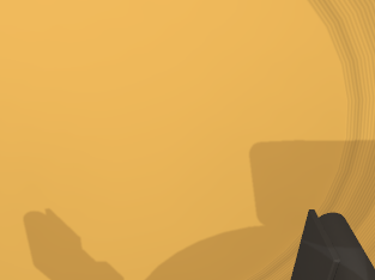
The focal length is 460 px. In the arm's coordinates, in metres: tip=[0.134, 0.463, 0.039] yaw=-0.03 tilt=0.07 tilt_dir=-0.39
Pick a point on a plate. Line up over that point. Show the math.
Plate: pixel (128, 133)
Spot straight below the gripper: (130, 184)
Gap right in the picture: about 0.000 m
Gap up in the picture: about 0.016 m
Picture right, in the arm's axes = (cos(yaw), sin(yaw)) = (cos(-0.03), sin(-0.03)) = (1.000, -0.030)
Picture up, in the arm's axes = (-sin(yaw), cos(yaw)) = (0.030, 1.000)
Move = gap right * picture right + gap up * picture up = 0.000 * (1.000, -0.030) + 0.016 * (0.030, 1.000) = (0.000, 0.016) m
New position = tip + move = (0.134, 0.463) + (0.000, 0.016) = (0.134, 0.479) m
Distance to move = sqrt(0.000^2 + 0.016^2) = 0.016 m
Lined up already (within 0.02 m)? 0.016 < 0.02, so yes
